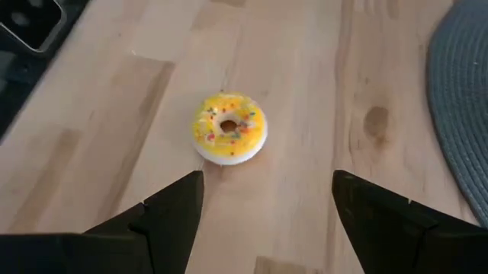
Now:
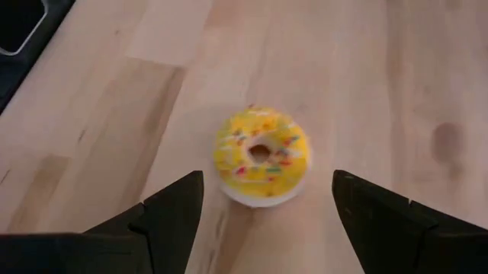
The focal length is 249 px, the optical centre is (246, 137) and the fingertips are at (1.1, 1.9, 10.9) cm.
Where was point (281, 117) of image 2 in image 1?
[243, 98]
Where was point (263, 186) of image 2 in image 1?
[227, 148]
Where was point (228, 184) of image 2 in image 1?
[202, 147]
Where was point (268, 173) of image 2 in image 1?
[231, 138]
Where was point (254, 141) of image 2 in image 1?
[224, 116]
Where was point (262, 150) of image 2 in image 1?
[231, 124]
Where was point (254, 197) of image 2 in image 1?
[221, 157]
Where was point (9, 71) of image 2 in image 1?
[35, 64]
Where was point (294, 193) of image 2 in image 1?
[252, 154]
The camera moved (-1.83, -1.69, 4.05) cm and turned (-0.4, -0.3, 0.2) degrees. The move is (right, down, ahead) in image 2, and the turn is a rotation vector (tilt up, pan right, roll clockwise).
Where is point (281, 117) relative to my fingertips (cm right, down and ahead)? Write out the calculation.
In image 1: (243, 98)
Lens distortion: small
With the camera's turn undone = (243, 98) rotated by (0.4, 0.3, -0.2) degrees = (244, 96)
Shift in x = 244 − 281 = -37 px
Pixels from centre = 244 − 246 = -2 px
Depth = (focal length × move right − pixels from centre × move ahead) / shift = (249 × (-1.83) − (-2) × 4.05) / (-37) = (-455.67 − (-8.1)) / (-37) = -447.57 / (-37) = 12.1 cm
Right of the camera = (x − centre x) × depth / focal length = (281 − 246) × 12.1 / 249 = 1.7 cm
Down from the camera = (y − centre y) × depth / focal length = (117 − 137) × 12.1 / 249 = -1.0 cm
Offset = (right, down, depth) − fingertips = (1.7, -1.0, 12.1) − (1.1, 1.9, 10.9) = (0.6, -2.9, 1.2) cm
Between the fingers? no
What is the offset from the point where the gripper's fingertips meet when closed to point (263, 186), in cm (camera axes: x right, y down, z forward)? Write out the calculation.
In image 1: (227, 148)
Lens distortion: small
With the camera's turn undone = (227, 148) rotated by (0.4, 0.3, -0.2) degrees = (228, 146)
Shift in y = 146 − 186 = -40 px
Pixels from centre = 146 − 137 = 9 px
Depth = (focal length × move down − pixels from centre × move ahead) / shift = (249 × (-1.69) − 9 × 4.05) / (-40) = (-420.81 − 36.45) / (-40) = -457.26 / (-40) = 11.4 cm
Right of the camera = (x − centre x) × depth / focal length = (263 − 246) × 11.4 / 249 = 0.8 cm
Down from the camera = (y − centre y) × depth / focal length = (186 − 137) × 11.4 / 249 = 2.2 cm
Offset = (right, down, depth) − fingertips = (0.8, 2.2, 11.4) − (1.1, 1.9, 10.9) = (-0.3, 0.3, 0.5) cm
Between the fingers? yes
